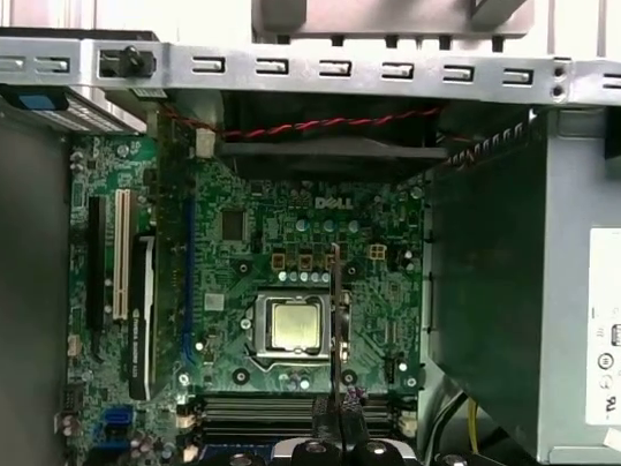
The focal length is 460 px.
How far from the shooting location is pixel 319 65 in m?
0.160

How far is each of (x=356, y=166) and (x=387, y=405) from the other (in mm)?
184

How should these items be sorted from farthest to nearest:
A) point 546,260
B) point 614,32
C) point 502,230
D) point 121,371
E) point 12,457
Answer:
point 614,32 → point 121,371 → point 12,457 → point 502,230 → point 546,260

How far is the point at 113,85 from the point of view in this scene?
0.158m

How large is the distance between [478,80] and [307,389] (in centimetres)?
23.3

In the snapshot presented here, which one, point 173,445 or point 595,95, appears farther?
point 173,445

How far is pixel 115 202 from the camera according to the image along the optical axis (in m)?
0.301

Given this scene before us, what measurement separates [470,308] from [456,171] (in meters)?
0.083

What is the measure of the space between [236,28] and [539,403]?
298mm

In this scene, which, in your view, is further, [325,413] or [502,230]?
[502,230]

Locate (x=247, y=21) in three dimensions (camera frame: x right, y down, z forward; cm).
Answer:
(-4.6, -15.2, 32.8)

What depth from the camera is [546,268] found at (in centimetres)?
17.9

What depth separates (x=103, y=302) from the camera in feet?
1.001

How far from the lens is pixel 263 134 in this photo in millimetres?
172

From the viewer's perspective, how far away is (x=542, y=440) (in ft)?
0.587

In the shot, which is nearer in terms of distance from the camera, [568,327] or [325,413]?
[325,413]

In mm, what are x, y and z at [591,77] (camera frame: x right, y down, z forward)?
(102, -56, 165)

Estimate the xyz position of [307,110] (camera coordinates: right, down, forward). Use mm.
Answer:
(-1, -46, 174)

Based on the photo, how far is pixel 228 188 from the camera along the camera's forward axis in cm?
31.6

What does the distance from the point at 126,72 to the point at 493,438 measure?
0.335 metres

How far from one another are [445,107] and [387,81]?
1.22 inches

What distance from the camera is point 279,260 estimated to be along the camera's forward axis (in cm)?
31.2

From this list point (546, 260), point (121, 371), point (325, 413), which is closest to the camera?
point (325, 413)
